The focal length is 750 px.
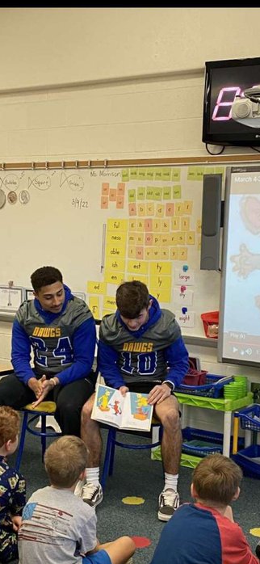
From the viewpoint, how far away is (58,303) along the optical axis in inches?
149

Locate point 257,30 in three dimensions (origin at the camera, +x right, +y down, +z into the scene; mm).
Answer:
(694, -1371, 4163)

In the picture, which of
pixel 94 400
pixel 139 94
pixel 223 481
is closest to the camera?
pixel 223 481

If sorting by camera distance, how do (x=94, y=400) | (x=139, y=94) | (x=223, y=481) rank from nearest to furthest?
(x=223, y=481), (x=94, y=400), (x=139, y=94)

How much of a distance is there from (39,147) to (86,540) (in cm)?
329

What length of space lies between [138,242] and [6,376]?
1.27m

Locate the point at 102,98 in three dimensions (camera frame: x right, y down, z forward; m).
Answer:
(-0.18, -1.16, 4.84)

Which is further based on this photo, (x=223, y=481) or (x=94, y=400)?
(x=94, y=400)

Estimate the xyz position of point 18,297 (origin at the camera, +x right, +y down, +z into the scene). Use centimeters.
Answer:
(-79, 11, 534)

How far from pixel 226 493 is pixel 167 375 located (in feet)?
5.29

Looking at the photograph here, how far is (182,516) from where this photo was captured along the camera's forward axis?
207cm

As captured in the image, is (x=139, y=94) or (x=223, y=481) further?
(x=139, y=94)

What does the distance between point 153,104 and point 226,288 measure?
1.25 meters

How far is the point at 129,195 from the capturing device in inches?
186

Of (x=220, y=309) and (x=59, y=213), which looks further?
(x=59, y=213)

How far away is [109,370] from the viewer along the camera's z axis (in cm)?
372

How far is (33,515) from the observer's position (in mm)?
2349

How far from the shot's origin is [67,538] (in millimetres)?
2346

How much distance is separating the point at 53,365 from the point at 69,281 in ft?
4.13

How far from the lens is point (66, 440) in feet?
8.12

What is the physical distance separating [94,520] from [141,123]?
2.83m

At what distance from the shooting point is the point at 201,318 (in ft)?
14.5

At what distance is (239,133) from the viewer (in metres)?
4.16
